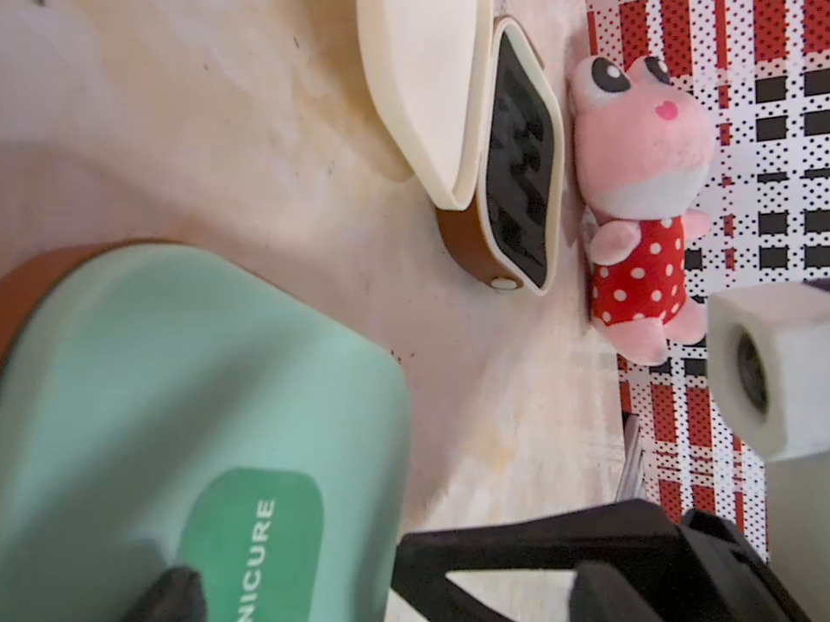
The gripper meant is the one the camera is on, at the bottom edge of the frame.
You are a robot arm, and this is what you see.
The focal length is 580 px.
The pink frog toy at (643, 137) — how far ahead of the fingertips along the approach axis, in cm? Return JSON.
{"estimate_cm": 31.0}
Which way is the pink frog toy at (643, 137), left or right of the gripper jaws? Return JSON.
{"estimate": "right"}
